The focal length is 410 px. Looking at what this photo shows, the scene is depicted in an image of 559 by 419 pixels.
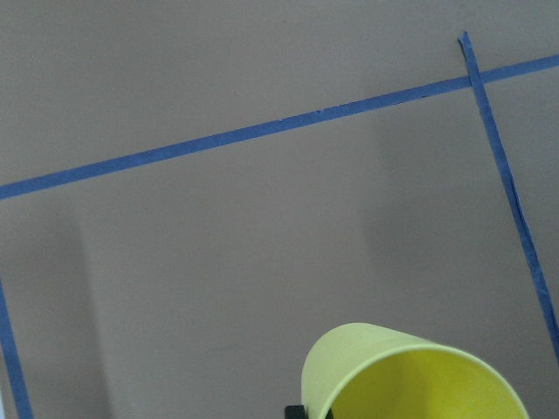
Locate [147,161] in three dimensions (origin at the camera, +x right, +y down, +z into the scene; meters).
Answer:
(-0.100, -0.038, 0.308)

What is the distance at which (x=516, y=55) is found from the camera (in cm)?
33.6

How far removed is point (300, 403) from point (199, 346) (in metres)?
0.086

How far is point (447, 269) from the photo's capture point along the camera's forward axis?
12.50 inches

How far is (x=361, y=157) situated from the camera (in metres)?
0.320

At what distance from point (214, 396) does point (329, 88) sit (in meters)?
0.251

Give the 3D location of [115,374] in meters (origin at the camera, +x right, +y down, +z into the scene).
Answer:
(-0.119, 0.117, 0.294)

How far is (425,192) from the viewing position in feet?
1.055

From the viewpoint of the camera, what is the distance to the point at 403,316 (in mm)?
312

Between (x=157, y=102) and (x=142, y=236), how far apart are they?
10.3 cm

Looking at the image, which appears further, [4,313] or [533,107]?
[533,107]

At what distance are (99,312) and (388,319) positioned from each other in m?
0.215

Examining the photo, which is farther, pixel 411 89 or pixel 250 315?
pixel 411 89

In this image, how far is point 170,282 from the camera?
0.302 metres

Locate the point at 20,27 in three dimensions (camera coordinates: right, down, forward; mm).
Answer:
(-198, -141, 308)

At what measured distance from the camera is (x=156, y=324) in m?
0.299

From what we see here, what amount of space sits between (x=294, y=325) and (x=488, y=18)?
29.7 cm

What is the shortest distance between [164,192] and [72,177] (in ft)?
0.224

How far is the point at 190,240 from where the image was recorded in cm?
30.5

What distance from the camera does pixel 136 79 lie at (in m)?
0.312

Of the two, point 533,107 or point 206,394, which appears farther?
point 533,107
